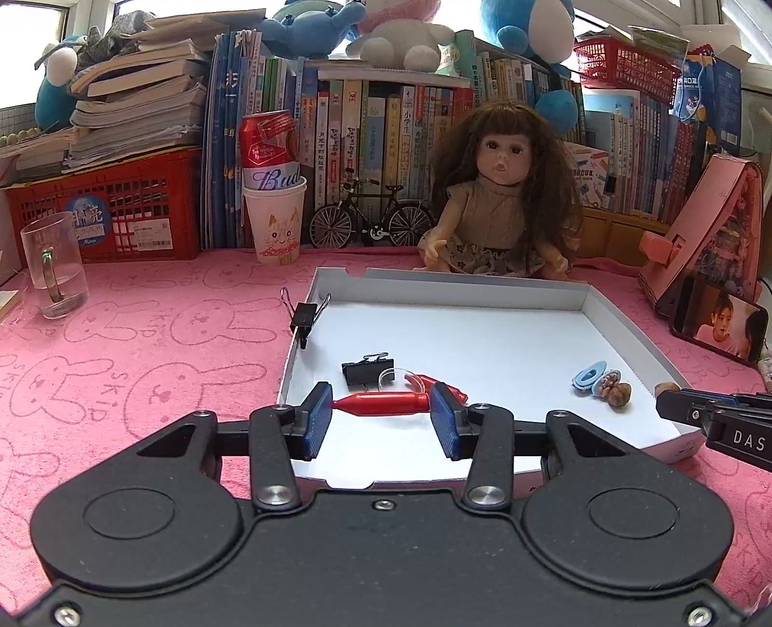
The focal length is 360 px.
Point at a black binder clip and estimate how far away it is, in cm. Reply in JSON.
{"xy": [368, 370], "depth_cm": 23.8}
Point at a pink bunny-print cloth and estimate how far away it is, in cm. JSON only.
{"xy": [121, 376], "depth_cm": 22.0}
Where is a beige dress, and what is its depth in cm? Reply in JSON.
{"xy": [502, 193], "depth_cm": 39.7}
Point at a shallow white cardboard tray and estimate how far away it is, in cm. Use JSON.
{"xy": [454, 285], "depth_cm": 34.9}
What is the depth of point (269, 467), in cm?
6.9
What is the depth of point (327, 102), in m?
0.415
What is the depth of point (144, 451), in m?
0.069
